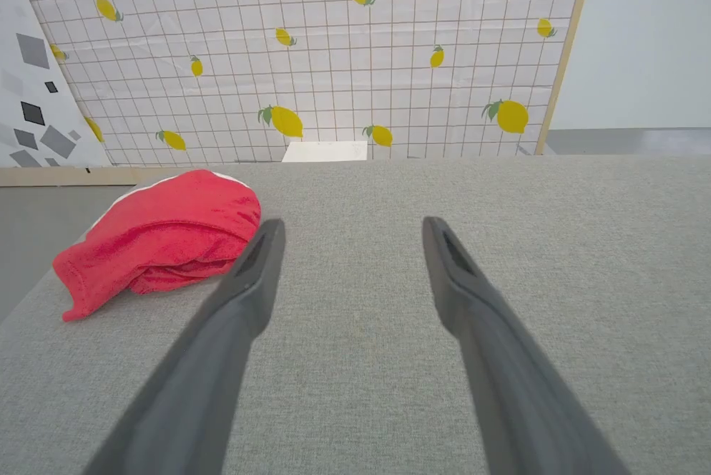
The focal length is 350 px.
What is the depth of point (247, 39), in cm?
81.8
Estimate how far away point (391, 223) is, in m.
0.331
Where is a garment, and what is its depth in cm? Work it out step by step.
Location: (168, 239)
Opposite edges: (56, 272), (259, 204)
Span in the image = sqrt((259 - 56)^2 + (272 - 204)^2) = 214 px
Physical span ≈ 17.6 cm
Distance from the camera = focal length * physical span / span in the image = 350 * 17.6 / 214 = 28.8 cm
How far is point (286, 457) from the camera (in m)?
0.188
